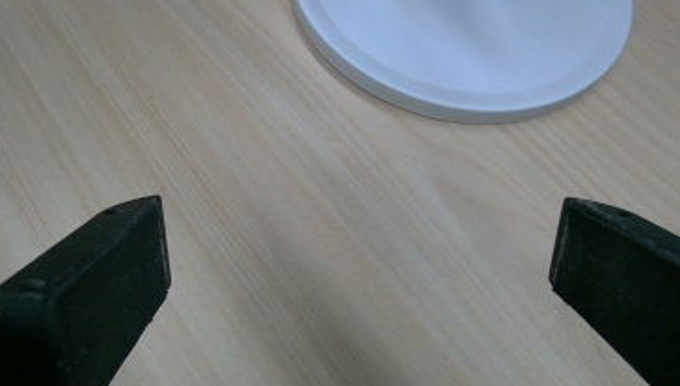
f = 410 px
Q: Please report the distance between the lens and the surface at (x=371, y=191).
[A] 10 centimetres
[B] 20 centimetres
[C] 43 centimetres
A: B
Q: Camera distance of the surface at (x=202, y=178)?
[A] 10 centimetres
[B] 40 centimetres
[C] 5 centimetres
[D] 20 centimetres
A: D
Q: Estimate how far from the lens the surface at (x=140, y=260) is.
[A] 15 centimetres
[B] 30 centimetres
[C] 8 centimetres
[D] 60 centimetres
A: C
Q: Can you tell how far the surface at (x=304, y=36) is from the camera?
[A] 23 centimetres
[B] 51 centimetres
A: A
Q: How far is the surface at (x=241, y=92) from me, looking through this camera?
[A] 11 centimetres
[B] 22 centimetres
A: B
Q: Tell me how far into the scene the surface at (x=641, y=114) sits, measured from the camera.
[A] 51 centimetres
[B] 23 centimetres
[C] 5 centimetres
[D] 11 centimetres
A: B
